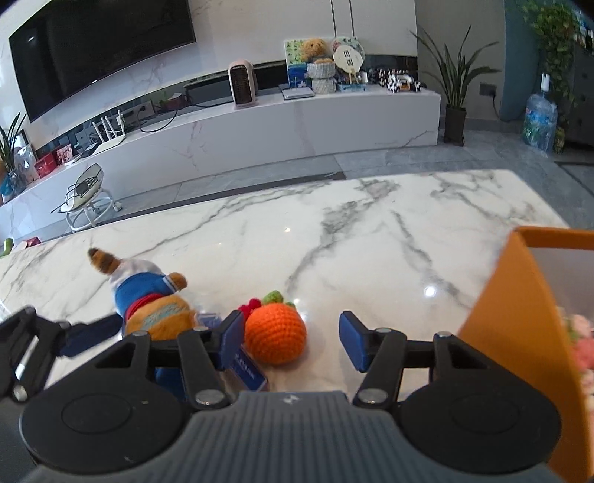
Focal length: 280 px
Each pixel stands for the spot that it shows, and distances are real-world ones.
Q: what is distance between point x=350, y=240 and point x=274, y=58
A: My estimate is 136.6 centimeters.
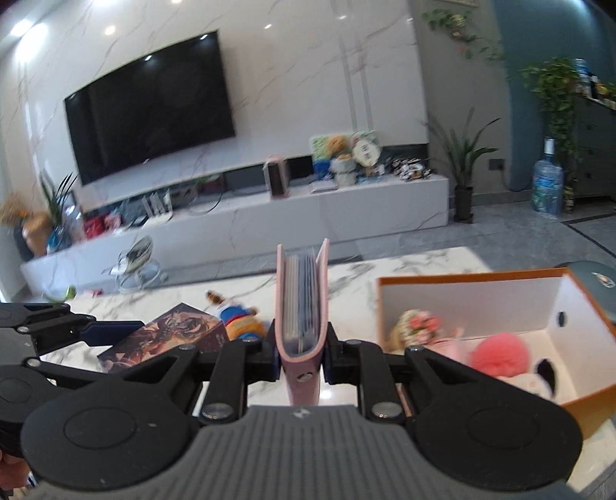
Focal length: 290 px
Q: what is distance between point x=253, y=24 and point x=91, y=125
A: My estimate is 123.4 centimeters.
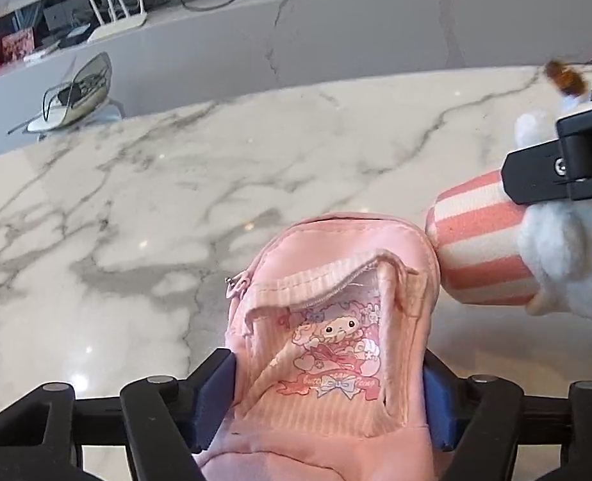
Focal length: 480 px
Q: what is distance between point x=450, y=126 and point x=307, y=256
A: My estimate is 27.5 centimeters.
